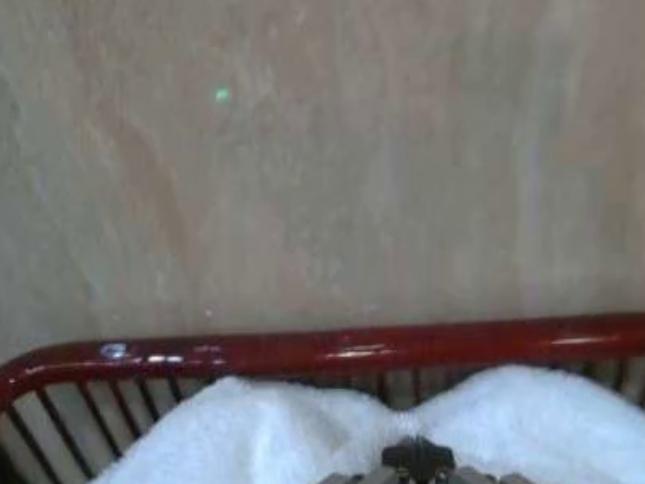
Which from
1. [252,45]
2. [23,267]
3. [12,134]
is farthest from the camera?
[23,267]

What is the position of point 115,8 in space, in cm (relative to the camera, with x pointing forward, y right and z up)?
(23.5, -8.5, 7.3)

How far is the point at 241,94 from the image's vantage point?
246mm

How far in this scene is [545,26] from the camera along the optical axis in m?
0.214

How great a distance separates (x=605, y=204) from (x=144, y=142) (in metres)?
0.226

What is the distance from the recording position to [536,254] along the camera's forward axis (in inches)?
10.35

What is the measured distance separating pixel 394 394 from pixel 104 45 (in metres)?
0.192

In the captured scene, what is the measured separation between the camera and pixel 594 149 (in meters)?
0.234

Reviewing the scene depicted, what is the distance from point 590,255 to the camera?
25.8cm

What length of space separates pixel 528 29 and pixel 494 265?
9.4cm

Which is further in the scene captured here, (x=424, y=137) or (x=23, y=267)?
(x=23, y=267)

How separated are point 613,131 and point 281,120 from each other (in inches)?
6.09

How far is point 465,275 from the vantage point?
27.5 cm

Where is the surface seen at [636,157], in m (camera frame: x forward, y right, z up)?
(0.231, 0.149, 0.031)

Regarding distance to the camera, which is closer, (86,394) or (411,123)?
(411,123)

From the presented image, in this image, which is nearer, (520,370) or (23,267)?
(520,370)

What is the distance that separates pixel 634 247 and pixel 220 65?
21.5 cm

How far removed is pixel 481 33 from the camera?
0.219 m

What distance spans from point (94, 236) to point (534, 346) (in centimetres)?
23.4

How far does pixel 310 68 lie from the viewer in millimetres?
237

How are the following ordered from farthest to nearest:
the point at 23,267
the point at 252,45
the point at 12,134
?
the point at 23,267 > the point at 12,134 > the point at 252,45

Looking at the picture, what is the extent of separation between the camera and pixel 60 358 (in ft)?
0.991

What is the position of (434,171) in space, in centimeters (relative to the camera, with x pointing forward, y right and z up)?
(25.1, 5.5, 2.6)
